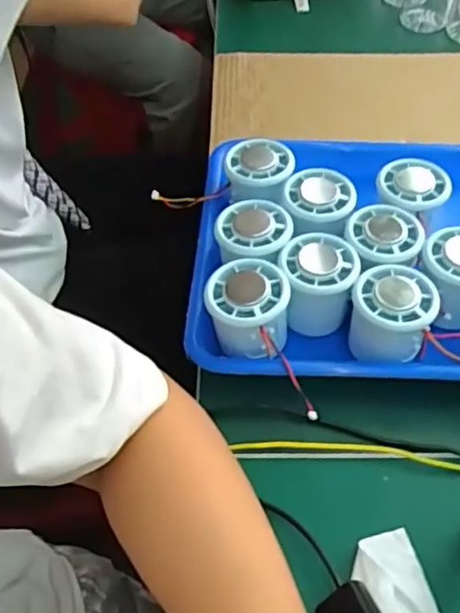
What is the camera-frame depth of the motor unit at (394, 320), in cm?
43.9
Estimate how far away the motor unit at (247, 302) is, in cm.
43.9
